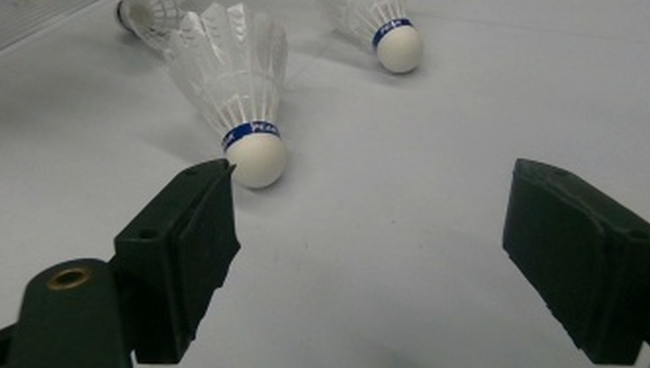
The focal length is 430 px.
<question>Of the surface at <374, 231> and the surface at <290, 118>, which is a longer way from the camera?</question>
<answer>The surface at <290, 118></answer>
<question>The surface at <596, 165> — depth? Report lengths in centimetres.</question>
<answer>17.8 centimetres</answer>
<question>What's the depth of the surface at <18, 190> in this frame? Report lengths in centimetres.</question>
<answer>21.4 centimetres</answer>
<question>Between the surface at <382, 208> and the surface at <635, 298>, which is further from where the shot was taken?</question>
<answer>The surface at <382, 208></answer>
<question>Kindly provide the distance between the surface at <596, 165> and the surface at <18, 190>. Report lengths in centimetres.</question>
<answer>27.1 centimetres</answer>
